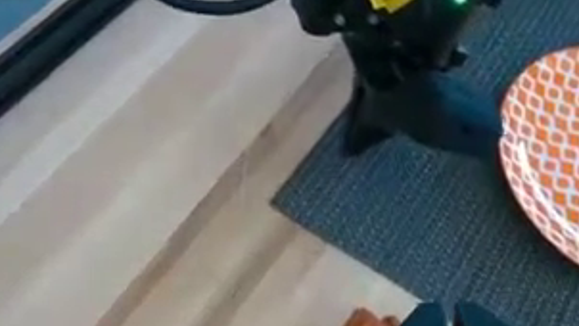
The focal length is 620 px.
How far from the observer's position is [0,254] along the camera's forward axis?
1.315 feet

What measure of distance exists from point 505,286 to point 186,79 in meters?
0.269

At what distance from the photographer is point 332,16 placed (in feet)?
1.147

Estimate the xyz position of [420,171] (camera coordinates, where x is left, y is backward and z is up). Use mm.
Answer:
(-96, -445, -6)

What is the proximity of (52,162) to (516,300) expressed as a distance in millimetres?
320

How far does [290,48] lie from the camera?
1.614 ft

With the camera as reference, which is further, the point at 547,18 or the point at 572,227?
the point at 547,18

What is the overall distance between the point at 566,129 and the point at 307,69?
205mm

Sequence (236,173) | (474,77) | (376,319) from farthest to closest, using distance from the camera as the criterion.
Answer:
(474,77) → (236,173) → (376,319)

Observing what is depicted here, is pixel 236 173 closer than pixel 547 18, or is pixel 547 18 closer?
pixel 236 173

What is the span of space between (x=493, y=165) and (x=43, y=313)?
31.5 cm

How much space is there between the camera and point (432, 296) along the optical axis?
39.7 cm

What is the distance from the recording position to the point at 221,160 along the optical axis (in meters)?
0.440

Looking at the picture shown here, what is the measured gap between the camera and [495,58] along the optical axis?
1.663 ft

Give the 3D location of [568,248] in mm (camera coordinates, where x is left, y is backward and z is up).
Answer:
(-197, -411, -59)

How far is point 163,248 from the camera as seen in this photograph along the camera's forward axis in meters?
0.407

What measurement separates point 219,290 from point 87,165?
4.81 inches

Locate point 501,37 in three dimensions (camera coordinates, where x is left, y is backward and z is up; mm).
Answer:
(-181, -520, 107)

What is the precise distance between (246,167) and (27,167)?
137mm

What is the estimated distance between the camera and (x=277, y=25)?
502 mm

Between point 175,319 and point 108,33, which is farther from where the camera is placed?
point 108,33

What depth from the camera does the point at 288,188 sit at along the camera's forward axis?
43.2 centimetres

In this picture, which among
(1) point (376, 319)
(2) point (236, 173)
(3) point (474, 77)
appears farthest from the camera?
(3) point (474, 77)
